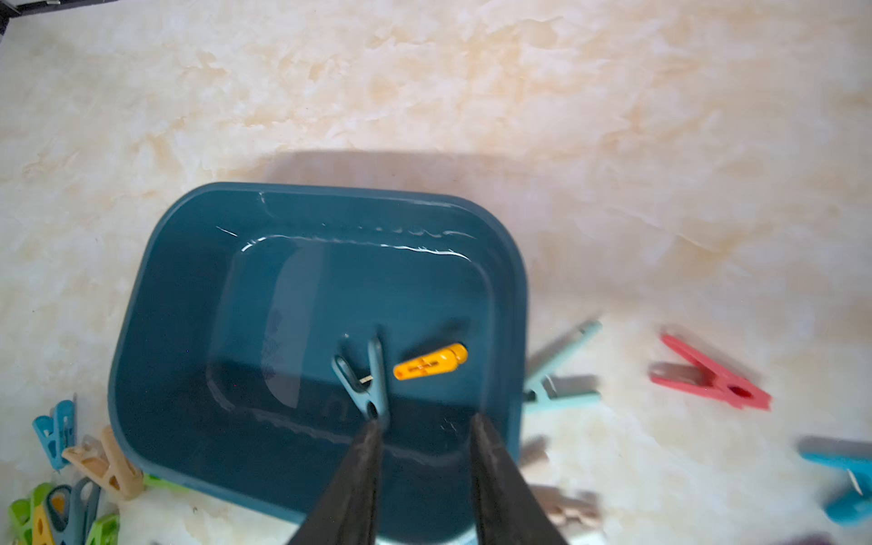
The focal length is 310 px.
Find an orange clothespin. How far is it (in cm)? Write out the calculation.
Location: (430, 362)
Opposite edges: (396, 378), (467, 352)
Size in pixels = sqrt((467 - 396)**2 + (378 - 352)**2) = 76 px
Actual size ~ 5.1 cm
Depth = focal length * actual size / size in pixels = 310 * 5.1 / 76 = 20.8 cm
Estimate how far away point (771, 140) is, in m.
0.206
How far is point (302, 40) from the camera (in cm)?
30.5
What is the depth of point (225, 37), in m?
0.327
